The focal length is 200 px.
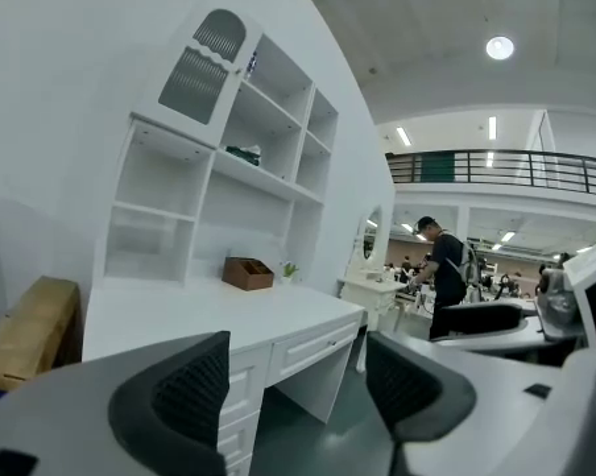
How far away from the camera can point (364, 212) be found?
2051 mm

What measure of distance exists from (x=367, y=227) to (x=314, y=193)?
116.2cm

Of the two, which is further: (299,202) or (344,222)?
(344,222)

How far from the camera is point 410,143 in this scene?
14.935 feet

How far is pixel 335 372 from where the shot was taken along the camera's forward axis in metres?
0.932

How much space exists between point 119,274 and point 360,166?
2013mm

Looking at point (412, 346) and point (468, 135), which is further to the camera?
point (468, 135)

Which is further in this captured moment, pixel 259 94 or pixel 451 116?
pixel 451 116

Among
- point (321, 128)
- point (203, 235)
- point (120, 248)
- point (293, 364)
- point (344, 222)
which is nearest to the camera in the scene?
point (293, 364)

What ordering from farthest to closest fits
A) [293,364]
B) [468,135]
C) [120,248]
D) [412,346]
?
1. [468,135]
2. [120,248]
3. [293,364]
4. [412,346]

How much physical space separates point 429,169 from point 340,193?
4.019 metres

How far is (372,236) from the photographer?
2325 mm

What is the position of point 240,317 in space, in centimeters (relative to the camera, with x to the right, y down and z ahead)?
(-16.2, 22.4, 52.8)

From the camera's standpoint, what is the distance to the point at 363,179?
1958 millimetres

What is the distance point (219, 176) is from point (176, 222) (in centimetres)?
30.8

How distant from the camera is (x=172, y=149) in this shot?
62.4 centimetres

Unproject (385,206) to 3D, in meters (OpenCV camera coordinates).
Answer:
(1.159, -0.421, 2.497)

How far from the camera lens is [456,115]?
3.623 metres

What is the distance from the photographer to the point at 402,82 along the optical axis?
3.935 meters

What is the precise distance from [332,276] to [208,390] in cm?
174.6

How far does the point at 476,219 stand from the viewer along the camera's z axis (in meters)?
3.420

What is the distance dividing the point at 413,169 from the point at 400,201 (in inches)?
36.47

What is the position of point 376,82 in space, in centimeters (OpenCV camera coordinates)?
(209.6, -416.8, 433.8)
